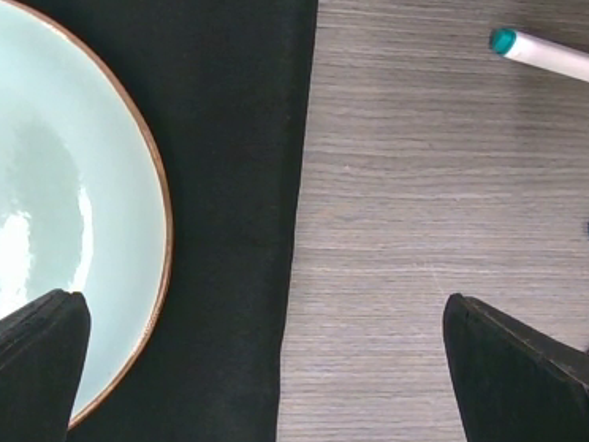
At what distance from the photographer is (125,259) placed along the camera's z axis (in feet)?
0.861

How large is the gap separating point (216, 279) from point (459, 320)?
157mm

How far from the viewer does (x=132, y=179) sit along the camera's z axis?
259 millimetres

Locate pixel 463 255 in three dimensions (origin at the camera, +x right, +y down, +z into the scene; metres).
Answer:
(0.083, 0.017, 0.310)

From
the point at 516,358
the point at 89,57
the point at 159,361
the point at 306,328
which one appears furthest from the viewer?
the point at 306,328

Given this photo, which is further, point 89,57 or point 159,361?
point 159,361

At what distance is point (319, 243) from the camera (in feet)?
0.976

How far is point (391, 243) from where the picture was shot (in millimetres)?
304

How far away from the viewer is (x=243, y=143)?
279 mm

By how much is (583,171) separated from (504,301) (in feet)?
0.254

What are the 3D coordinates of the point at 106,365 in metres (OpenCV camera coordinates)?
(-0.080, 0.061, 0.261)

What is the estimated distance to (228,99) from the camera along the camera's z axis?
27.7 centimetres

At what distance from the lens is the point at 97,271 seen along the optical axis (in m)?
0.265

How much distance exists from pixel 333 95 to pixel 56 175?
130 mm

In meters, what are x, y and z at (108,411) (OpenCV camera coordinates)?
(-0.083, 0.085, 0.274)

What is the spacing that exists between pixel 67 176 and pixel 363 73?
0.143m

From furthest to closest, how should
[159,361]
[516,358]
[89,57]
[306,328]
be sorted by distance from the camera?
[306,328] → [159,361] → [89,57] → [516,358]

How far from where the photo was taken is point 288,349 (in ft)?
0.977

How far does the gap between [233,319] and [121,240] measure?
0.061 m

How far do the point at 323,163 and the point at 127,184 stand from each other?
0.092 metres

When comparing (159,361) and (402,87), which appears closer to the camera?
(159,361)

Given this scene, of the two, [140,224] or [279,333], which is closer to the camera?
[140,224]

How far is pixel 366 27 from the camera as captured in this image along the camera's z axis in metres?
0.296
